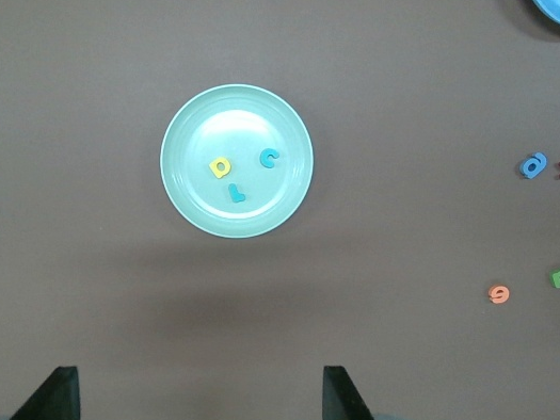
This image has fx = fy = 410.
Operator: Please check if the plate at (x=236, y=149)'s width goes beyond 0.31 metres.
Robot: no
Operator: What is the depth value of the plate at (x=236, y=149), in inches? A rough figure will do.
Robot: roughly 22 inches
